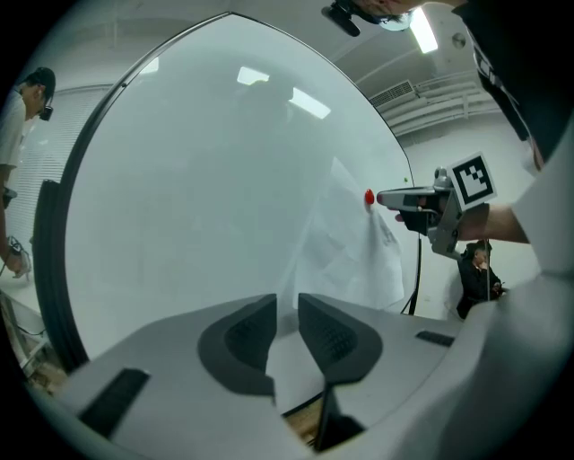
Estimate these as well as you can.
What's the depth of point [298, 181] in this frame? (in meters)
0.144 m

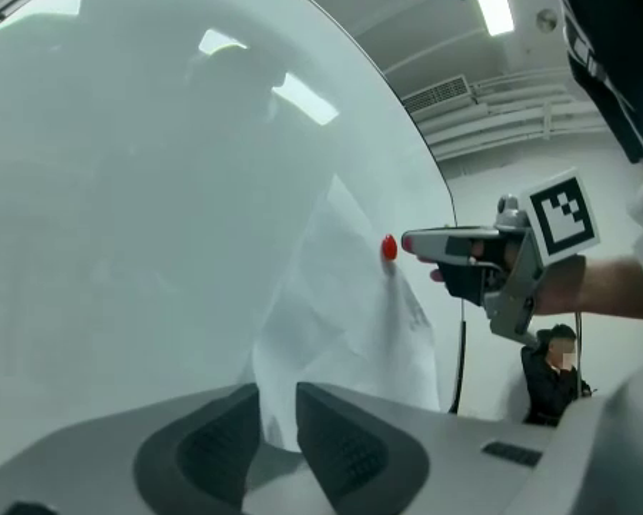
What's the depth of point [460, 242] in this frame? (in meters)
0.202 m

